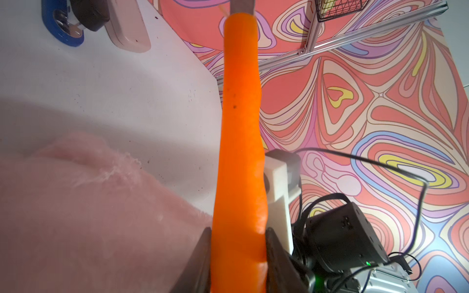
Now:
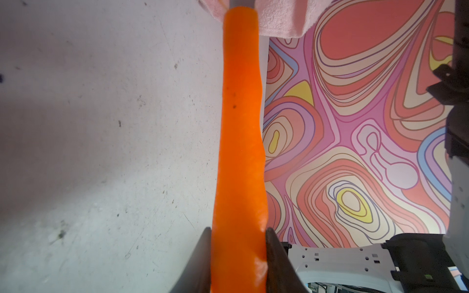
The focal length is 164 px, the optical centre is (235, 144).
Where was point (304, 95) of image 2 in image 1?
hidden
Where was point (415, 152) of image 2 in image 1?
[349, 164]
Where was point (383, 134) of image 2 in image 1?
[323, 157]
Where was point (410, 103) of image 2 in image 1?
[331, 131]
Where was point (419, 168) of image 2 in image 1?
[358, 176]
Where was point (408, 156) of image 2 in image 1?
[346, 169]
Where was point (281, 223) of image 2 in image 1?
hidden
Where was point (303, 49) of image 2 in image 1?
hidden
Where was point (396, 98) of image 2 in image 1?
[321, 130]
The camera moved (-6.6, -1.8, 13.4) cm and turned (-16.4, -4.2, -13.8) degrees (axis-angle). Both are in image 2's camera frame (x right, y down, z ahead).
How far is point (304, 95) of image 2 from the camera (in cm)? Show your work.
In image 1: hidden, so can't triangulate
Estimated depth ≈ 62.4 cm
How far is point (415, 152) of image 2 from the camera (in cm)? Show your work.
In image 1: (349, 164)
Lens distortion: small
Without the rotation = (349, 164) rotated by (16.4, 4.2, 13.8) degrees = (363, 146)
Disparity in x = 363 − 415 = -52 px
Pixels from centre = 363 − 235 = 128 px
Depth = (focal length × move right − pixels from centre × move ahead) / disparity = (164 × (-6.6) − 128 × 13.4) / (-52) = (-1082.4 − 1715.2) / (-52) = -2797.6 / (-52) = 53.8 cm
